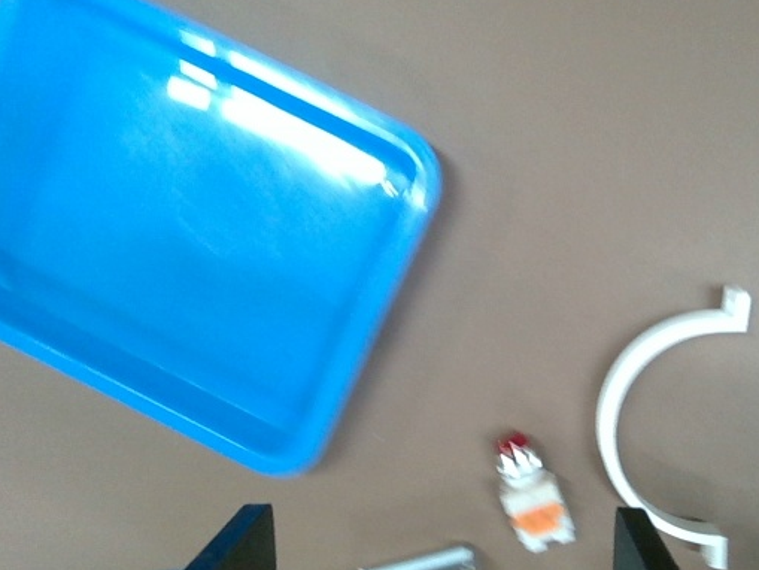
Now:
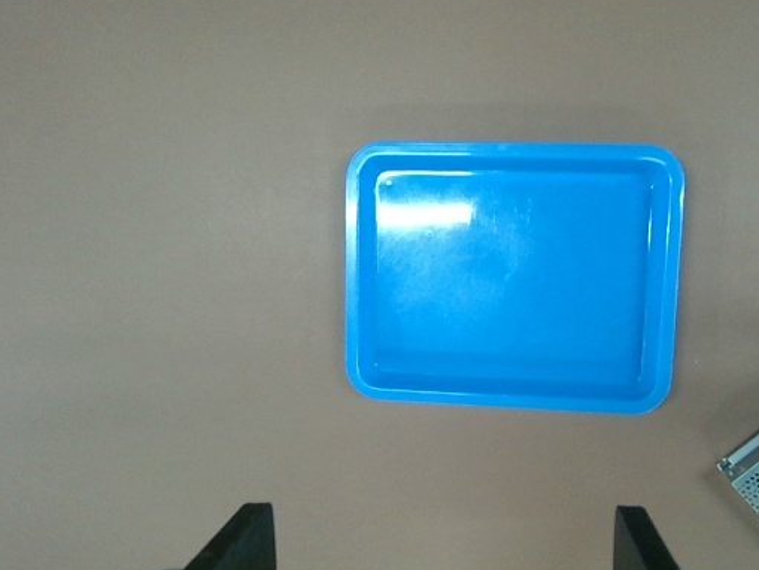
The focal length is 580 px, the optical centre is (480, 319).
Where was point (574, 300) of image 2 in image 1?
[256, 293]
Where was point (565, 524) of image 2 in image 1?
[143, 569]
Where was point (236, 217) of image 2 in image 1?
out of view
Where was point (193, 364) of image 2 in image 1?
out of view
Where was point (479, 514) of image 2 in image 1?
[38, 511]
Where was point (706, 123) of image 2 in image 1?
[510, 137]
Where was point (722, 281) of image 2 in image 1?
[449, 351]
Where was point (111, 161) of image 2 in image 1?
out of view
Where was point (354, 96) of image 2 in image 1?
out of view
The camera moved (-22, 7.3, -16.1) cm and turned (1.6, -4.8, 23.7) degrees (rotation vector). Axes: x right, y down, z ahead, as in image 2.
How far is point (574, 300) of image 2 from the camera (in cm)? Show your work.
In image 1: (256, 293)
Lens distortion: small
Without the rotation = (256, 293) rotated by (-1.6, 4.8, -23.7) degrees = (320, 389)
Shift in x = 320 - 574 = -254 px
Pixels from centre = 320 - 480 = -160 px
Depth = (focal length · move right - pixels from centre · move ahead) / shift = (580 · (-22) - (-160) · (-16.1)) / (-254) = (-12760 - 2576) / (-254) = -15336 / (-254) = 60.4 cm
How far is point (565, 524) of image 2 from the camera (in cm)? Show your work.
In image 1: (143, 569)
Lens distortion: small
Without the rotation = (143, 569) rotated by (-1.6, 4.8, -23.7) degrees = (326, 682)
Shift in x = 326 - 565 = -239 px
Pixels from centre = 326 - 480 = -154 px
Depth = (focal length · move right - pixels from centre · move ahead) / shift = (580 · (-22) - (-154) · (-16.1)) / (-239) = (-12760 - 2479.4) / (-239) = -15239.4 / (-239) = 63.8 cm
